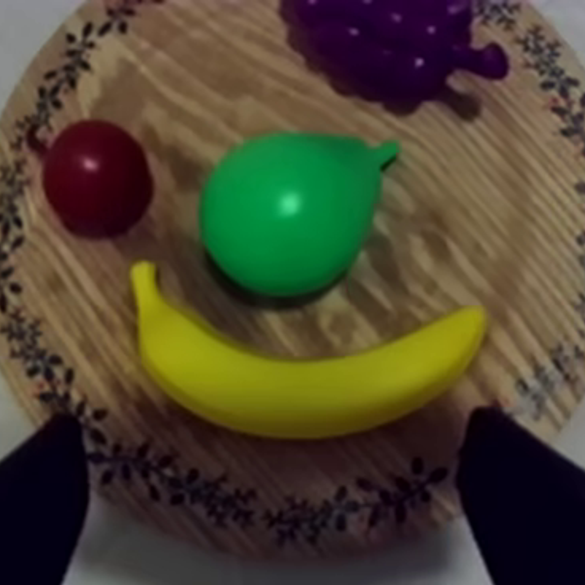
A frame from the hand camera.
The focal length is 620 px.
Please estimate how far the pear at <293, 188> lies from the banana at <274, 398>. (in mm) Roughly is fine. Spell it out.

eighty-three millimetres

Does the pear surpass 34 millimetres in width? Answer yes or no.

yes

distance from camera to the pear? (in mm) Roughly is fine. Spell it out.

two hundred twenty-three millimetres

